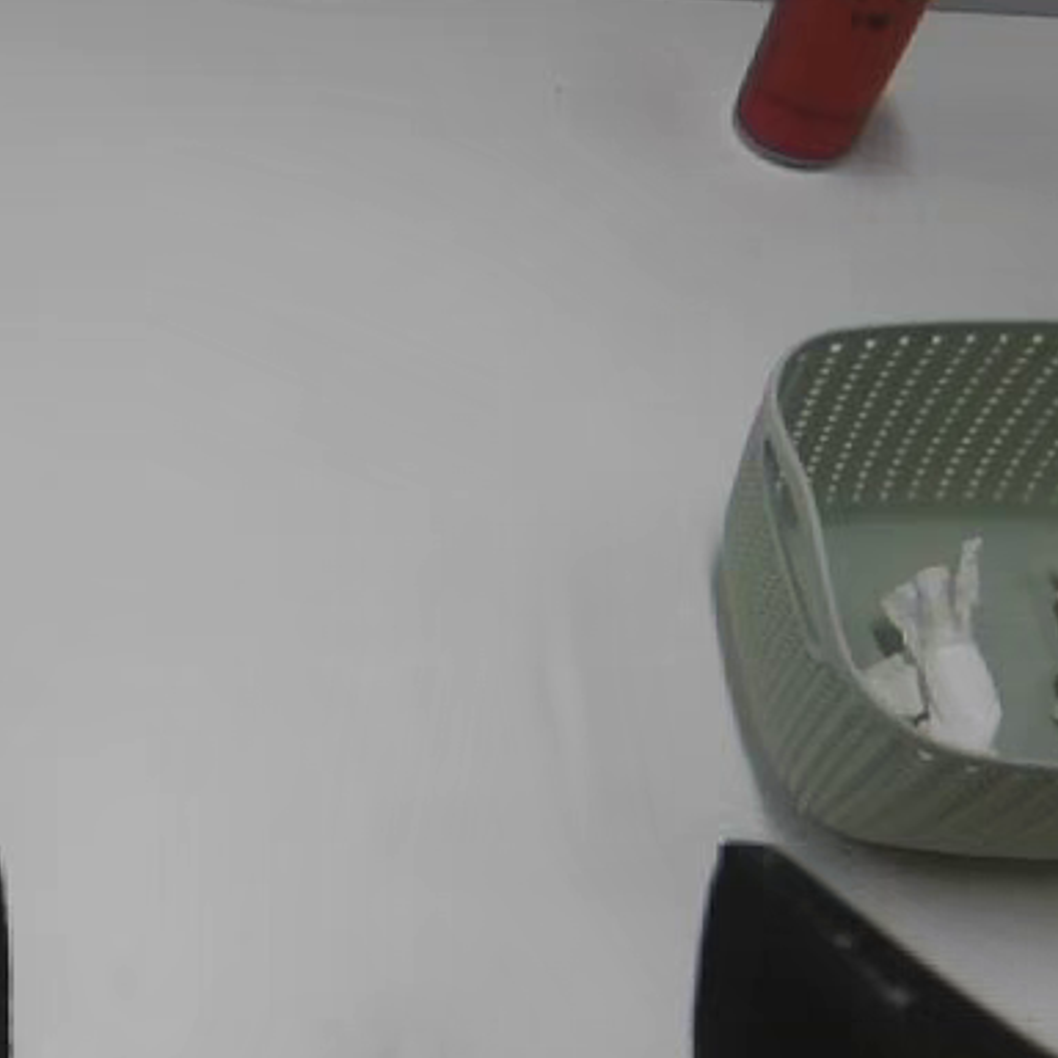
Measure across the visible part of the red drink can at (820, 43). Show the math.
Real span ≈ 5.0 cm
Edges: (772, 19), (888, 77)
Apparent span = √((888 - 772)² + (77 - 19)²) = 130 px
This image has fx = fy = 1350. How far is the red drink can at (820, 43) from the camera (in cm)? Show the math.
Depth = focal length · real span / apparent span = 1350 · 5.0 / 130 = 51.9 cm
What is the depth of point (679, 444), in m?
0.491
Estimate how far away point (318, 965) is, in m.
0.389
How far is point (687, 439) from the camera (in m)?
0.491
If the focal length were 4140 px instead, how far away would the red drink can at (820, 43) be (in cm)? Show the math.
Depth = focal length · real span / apparent span = 4140 · 5.0 / 130 = 159.2 cm
